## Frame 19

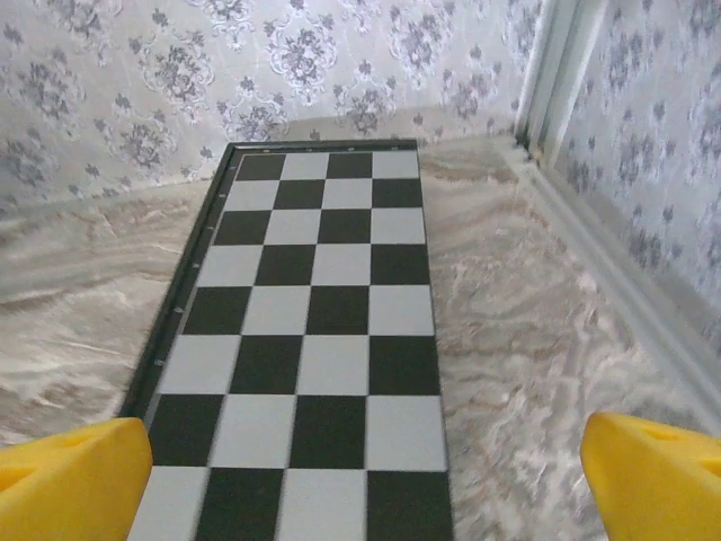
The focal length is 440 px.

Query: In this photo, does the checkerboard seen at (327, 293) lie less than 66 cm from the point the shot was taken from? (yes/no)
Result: Yes.
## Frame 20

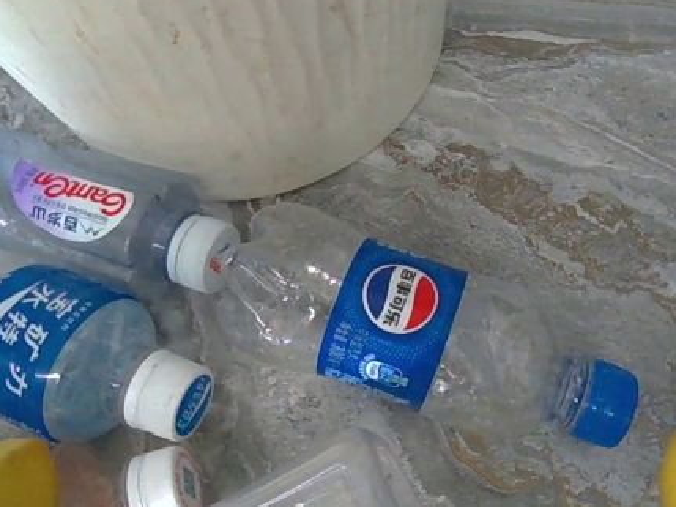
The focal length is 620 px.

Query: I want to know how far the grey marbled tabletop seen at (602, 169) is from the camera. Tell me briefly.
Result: The grey marbled tabletop seen at (602, 169) sits about 28.8 cm away.
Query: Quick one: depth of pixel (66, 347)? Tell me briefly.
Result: 22.4 cm.
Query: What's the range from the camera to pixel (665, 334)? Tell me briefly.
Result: 25.2 cm from the camera.
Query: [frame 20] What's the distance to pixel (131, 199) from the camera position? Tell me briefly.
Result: Pixel (131, 199) sits about 25.5 cm away.
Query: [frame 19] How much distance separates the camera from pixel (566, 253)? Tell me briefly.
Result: 36.2 cm or so.
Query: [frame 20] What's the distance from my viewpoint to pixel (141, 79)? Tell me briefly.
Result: 21.6 cm or so.
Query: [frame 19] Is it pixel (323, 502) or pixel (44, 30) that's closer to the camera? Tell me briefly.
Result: Pixel (323, 502) sits closer.
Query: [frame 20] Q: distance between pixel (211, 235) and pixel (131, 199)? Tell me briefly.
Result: It comes to 3.6 cm.
